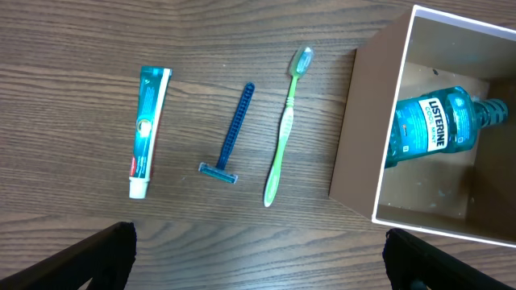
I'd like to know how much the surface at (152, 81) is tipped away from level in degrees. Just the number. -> 15
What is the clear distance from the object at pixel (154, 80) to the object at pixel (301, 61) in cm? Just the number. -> 12.6
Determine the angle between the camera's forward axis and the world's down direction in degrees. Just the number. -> 5
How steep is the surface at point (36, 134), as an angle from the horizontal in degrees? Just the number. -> 0
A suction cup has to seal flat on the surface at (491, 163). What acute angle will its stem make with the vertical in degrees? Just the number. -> 90
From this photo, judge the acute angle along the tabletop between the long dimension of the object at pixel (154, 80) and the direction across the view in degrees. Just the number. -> 87
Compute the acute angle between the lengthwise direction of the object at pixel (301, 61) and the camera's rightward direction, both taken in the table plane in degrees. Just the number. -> 76
